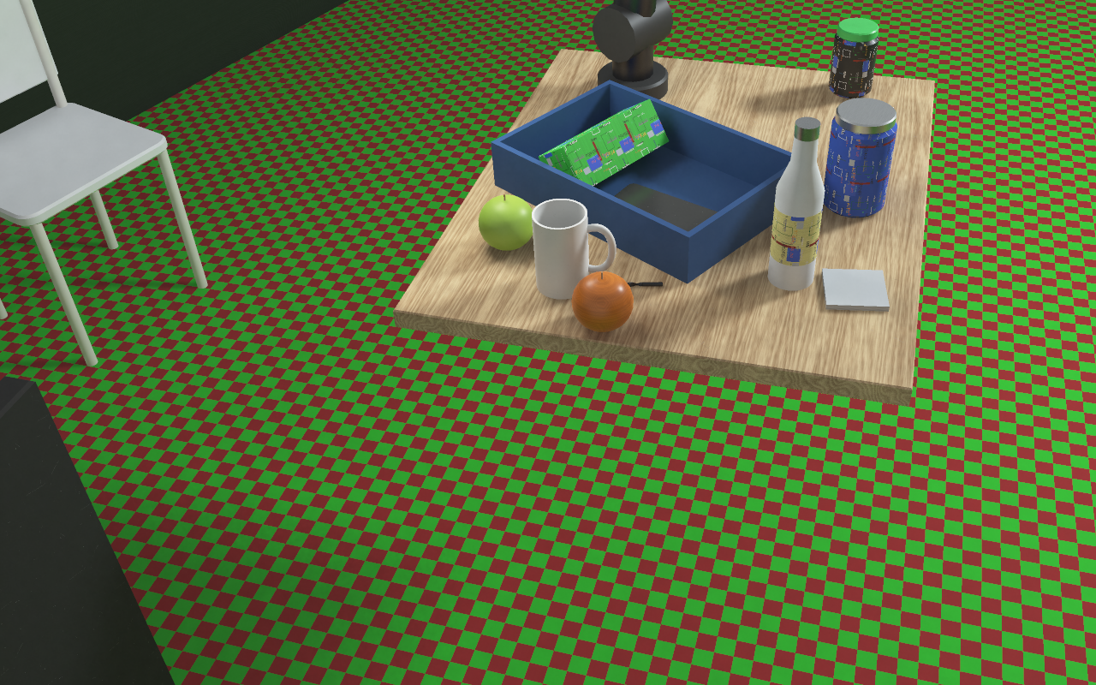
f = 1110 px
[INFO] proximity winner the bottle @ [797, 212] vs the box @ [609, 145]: The bottle
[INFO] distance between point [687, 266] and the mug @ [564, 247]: 0.17 m
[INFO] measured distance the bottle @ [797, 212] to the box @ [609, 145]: 0.36 m
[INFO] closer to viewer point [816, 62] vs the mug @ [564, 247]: The mug @ [564, 247]
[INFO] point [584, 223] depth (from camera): 1.42 m
